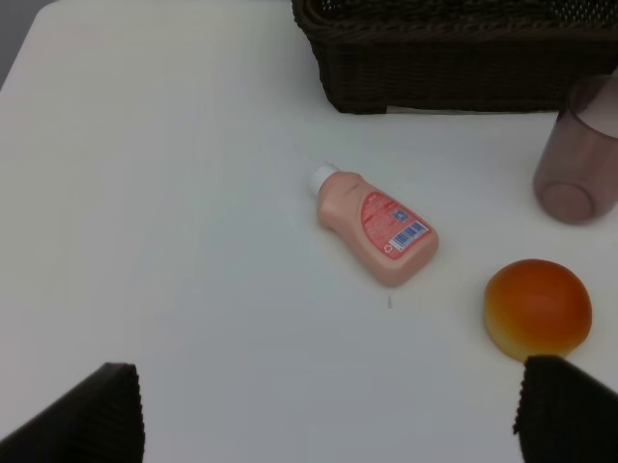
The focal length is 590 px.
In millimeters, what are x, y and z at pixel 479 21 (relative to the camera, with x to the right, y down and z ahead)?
(164, -197, 565)

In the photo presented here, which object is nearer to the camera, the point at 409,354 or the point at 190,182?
the point at 409,354

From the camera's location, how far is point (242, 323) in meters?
0.406

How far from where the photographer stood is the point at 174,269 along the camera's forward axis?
0.433 meters

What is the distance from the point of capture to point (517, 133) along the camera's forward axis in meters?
0.515

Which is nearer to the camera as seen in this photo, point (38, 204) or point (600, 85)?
point (600, 85)

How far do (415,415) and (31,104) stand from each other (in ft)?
1.404

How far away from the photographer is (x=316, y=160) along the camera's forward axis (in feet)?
1.634

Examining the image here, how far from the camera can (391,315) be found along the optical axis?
409mm

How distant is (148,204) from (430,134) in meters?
0.247

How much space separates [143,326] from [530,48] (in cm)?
35.6

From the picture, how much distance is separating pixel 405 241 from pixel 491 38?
0.171 m

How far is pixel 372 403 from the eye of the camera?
37.2 centimetres

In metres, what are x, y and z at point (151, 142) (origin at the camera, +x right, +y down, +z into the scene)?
(-0.136, -0.075, 0.510)

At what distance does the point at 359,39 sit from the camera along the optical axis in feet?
1.465

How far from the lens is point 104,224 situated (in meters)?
0.457

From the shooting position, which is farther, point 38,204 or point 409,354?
point 38,204

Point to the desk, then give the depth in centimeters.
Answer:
[173, 241], 44.7 centimeters

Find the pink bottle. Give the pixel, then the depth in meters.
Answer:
[378, 227], 0.416 meters
